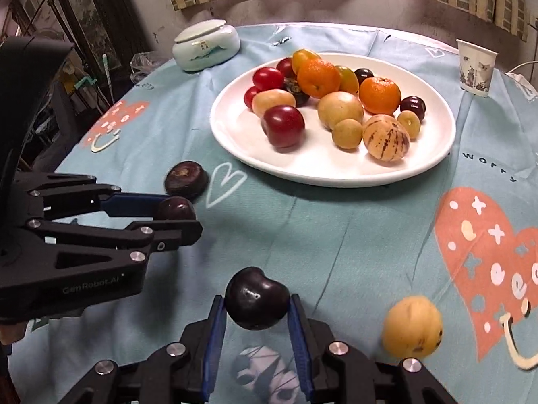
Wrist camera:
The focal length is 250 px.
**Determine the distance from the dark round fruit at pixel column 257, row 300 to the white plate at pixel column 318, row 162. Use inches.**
Around 5.5 in, point to point.

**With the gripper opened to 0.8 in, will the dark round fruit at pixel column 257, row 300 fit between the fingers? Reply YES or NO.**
NO

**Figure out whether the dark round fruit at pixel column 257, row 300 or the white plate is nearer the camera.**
The dark round fruit is in front.

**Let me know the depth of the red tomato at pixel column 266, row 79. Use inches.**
Its depth is about 8.5 in.

